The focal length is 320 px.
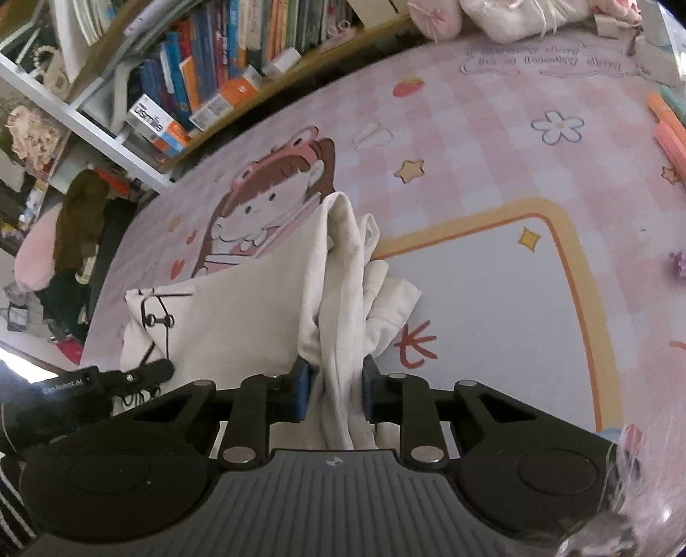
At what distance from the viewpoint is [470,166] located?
20.1 centimetres

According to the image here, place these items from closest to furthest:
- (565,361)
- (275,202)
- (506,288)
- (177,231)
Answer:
(565,361) < (506,288) < (275,202) < (177,231)

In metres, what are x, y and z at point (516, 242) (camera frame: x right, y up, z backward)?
(0.105, 0.024, -0.160)

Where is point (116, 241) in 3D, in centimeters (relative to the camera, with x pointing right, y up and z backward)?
(-55.3, 11.3, -68.5)

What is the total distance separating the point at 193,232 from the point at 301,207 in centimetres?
20.5

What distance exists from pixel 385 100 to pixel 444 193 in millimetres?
166

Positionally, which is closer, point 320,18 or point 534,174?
point 534,174

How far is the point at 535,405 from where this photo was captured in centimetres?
11.9

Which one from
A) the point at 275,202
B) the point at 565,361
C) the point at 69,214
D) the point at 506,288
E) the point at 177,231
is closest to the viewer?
the point at 565,361

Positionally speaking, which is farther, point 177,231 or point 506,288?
point 177,231

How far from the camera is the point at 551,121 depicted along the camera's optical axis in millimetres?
174

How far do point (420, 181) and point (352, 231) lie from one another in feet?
0.37

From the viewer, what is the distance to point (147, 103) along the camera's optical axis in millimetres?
467

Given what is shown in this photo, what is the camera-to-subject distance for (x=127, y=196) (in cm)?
70.9

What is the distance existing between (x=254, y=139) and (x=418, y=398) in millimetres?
469

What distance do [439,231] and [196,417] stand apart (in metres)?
0.17

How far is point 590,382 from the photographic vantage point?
10.7 centimetres

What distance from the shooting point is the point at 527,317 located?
0.460ft

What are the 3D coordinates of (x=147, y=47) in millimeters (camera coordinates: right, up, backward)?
(-324, 418, -375)

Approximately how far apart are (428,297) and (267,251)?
16.1 cm

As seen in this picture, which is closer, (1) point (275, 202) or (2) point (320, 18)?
(1) point (275, 202)

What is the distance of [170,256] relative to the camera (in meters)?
0.43

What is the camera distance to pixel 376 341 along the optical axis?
151 mm
